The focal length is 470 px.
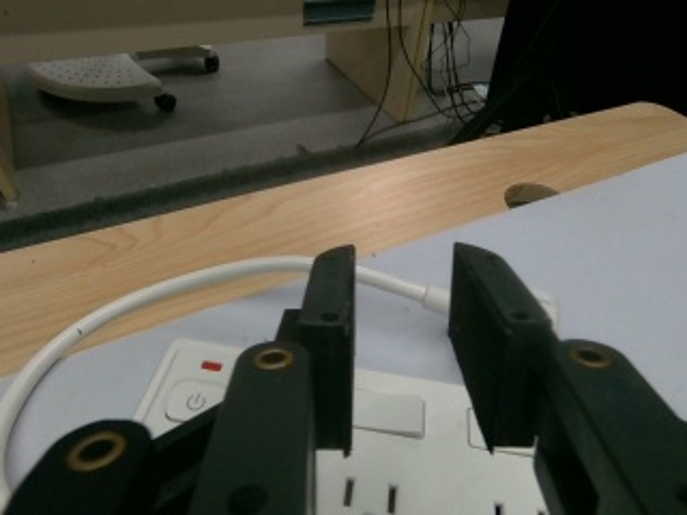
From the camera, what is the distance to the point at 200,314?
20.7cm

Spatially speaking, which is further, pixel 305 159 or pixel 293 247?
pixel 305 159

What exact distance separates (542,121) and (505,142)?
110.0cm

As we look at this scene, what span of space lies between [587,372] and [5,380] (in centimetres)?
20.1

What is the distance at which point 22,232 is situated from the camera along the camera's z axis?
1157 mm

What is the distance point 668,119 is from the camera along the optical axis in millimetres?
436

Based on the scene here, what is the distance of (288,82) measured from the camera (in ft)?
5.95

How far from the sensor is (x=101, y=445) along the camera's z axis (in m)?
0.06

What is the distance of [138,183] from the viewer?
1316 mm

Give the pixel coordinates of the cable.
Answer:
(114, 310)

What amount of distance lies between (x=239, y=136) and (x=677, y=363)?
4.817 ft

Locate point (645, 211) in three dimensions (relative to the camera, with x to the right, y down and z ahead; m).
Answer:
(0.191, -0.029, 0.287)

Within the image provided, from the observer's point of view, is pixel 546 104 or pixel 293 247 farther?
pixel 546 104

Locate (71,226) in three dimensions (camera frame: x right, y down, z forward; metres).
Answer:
(-0.681, -0.078, 1.184)

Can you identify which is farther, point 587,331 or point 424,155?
point 424,155

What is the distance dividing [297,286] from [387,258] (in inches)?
1.96

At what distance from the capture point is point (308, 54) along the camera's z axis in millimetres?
2011

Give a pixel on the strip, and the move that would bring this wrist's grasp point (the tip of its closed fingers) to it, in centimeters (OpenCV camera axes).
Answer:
[385, 415], offset (0.1, 4.4, 3.8)

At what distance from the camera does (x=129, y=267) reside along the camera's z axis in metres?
0.25
